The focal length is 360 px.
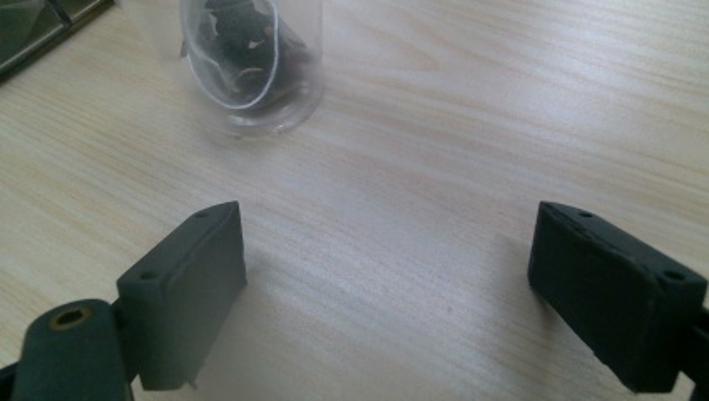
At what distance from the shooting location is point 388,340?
99 millimetres

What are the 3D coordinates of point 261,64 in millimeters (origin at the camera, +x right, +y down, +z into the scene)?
(-29, -43, 116)

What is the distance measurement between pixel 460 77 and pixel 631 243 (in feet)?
0.312

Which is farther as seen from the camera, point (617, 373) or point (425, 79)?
point (425, 79)

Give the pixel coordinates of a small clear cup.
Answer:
[251, 62]

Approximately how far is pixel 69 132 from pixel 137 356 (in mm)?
112

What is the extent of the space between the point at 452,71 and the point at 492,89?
18 mm

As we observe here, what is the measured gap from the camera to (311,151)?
0.423 ft

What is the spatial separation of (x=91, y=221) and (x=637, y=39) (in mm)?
224

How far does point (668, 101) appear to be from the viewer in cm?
13.9

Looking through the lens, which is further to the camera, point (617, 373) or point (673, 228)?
point (673, 228)

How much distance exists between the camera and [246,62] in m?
0.114

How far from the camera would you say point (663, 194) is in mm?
120

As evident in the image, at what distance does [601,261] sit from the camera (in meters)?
0.070

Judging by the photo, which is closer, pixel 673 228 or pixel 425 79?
pixel 673 228

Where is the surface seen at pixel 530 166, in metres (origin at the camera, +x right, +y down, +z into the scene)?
(0.061, -0.012, 0.125)

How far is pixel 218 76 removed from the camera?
0.115 m

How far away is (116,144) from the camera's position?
131mm
